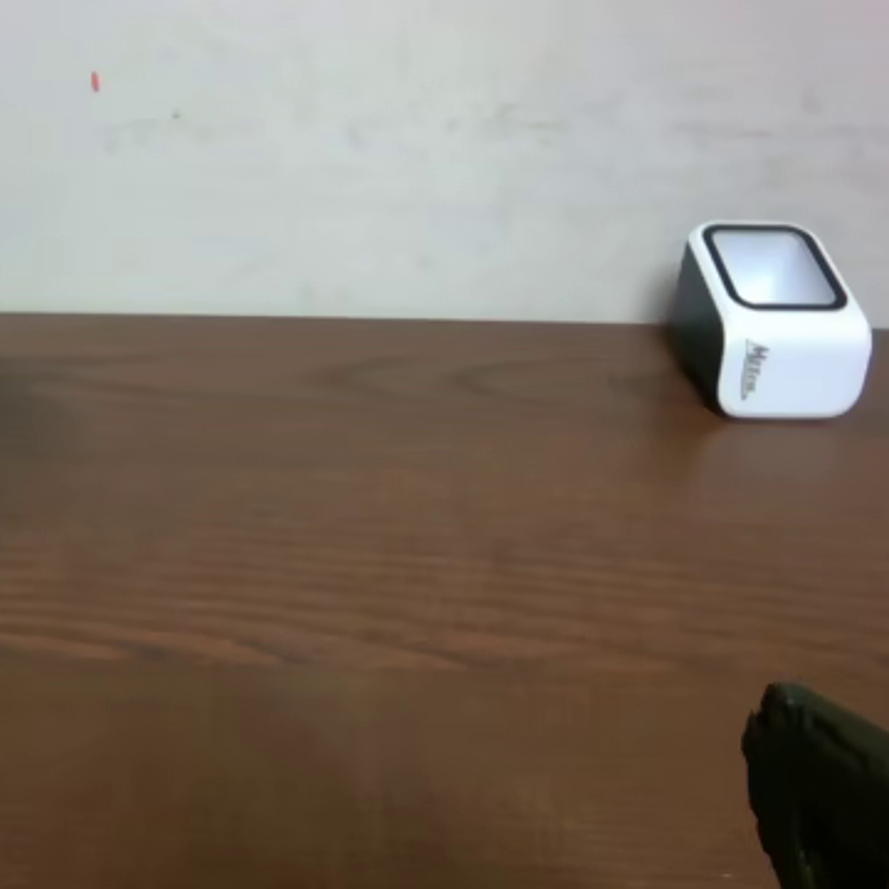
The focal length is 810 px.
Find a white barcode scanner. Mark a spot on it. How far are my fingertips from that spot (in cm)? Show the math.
Where the fingertips would meet: pixel (343, 730), depth ≈ 9.5 cm
White barcode scanner: pixel (769, 317), depth ≈ 46.1 cm
Ahead = object depth - fingertip depth = 46.1 - 9.5 = 36.6 cm
Right of the fingertips ≈ 24.2 cm
Down from the fingertips ≈ -10.8 cm
Straight-line distance = √(ahead² + right² + down²) = √(36.6² + 24.2² + (-10.8)²) = 45.2 cm
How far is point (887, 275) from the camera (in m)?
0.58
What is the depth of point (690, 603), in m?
0.35
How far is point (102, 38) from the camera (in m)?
0.52
